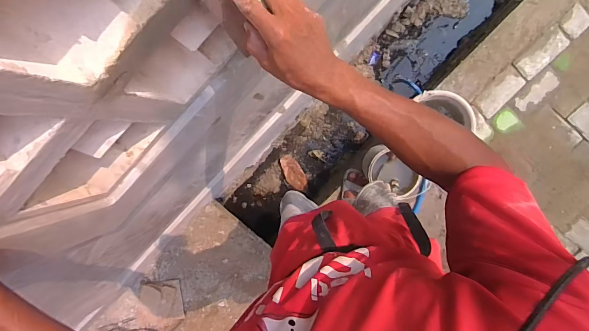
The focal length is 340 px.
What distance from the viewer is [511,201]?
0.325 metres

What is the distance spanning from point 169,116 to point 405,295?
0.434m

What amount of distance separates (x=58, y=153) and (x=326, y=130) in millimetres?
1317

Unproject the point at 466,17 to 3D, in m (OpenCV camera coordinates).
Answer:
(0.788, -0.676, 1.523)

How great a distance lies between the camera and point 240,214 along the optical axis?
5.637ft

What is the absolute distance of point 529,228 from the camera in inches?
11.42

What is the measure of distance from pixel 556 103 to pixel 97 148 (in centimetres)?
145.7

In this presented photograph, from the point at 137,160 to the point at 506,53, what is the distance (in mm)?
1283

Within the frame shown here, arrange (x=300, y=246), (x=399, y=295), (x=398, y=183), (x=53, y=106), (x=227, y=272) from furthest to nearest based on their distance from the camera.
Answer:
(x=227, y=272)
(x=398, y=183)
(x=300, y=246)
(x=53, y=106)
(x=399, y=295)

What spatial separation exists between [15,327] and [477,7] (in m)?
1.823

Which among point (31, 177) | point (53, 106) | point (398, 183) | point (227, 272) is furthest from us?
point (227, 272)

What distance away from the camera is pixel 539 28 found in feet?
3.873

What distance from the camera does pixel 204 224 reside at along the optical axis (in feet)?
4.246

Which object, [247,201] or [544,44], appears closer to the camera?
[544,44]

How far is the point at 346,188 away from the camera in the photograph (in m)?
1.291

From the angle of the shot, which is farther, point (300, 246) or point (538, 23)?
point (538, 23)

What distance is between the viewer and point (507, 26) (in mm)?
1196

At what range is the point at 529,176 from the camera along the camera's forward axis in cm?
128.6

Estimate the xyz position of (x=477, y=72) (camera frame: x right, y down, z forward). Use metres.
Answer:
(0.681, -0.345, 1.241)

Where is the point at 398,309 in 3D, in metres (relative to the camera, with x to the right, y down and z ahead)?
(0.082, 0.113, 0.264)

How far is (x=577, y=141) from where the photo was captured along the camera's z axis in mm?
1202

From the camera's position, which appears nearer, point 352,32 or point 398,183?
point 352,32

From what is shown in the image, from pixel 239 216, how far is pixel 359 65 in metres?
0.932
